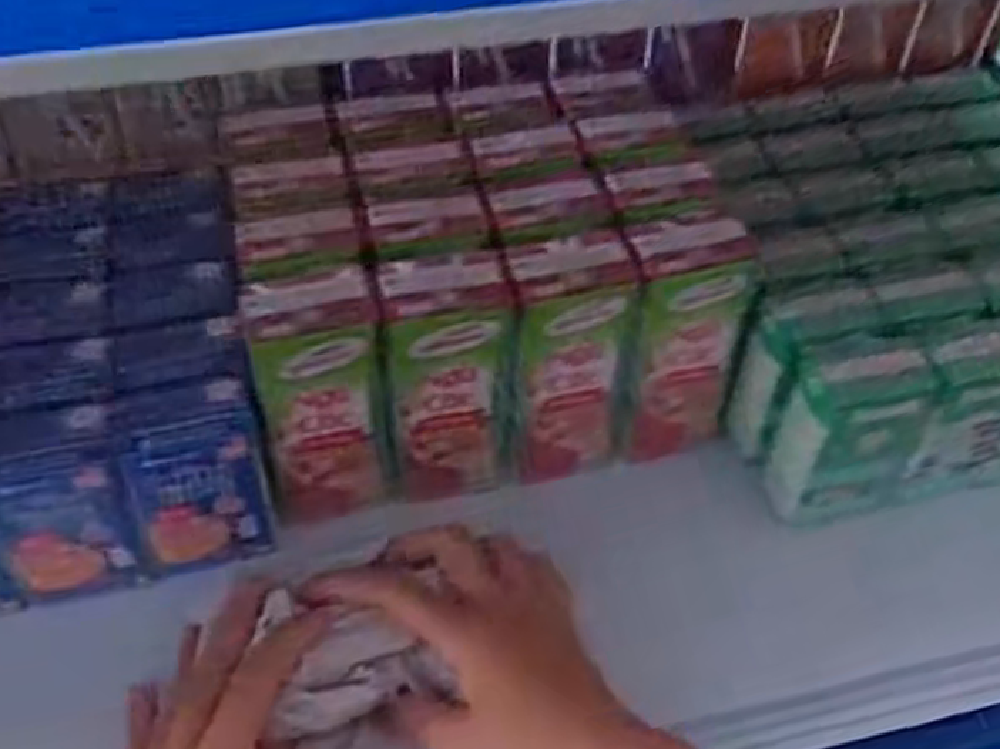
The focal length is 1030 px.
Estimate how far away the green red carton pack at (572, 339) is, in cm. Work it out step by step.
Opposite edges: (567, 236), (573, 473)
True size ≈ 10.5 cm
Apparent size = √((573 − 567)² + (473 − 236)²) = 237 px
Distance = focal length × true size ÷ apparent size = 1030 × 10.5 ÷ 237 = 45.6 cm
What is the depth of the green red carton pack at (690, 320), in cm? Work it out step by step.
Opposite edges: (684, 214), (681, 450)
True size ≈ 10.6 cm
Apparent size = √((684 − 681)² + (450 − 214)²) = 236 px
Distance = focal length × true size ÷ apparent size = 1030 × 10.6 ÷ 236 = 46.3 cm
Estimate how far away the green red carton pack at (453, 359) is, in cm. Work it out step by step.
Opposite edges: (441, 256), (464, 492)
True size ≈ 10.3 cm
Apparent size = √((464 − 441)² + (492 − 256)²) = 237 px
Distance = focal length × true size ÷ apparent size = 1030 × 10.3 ÷ 237 = 44.8 cm
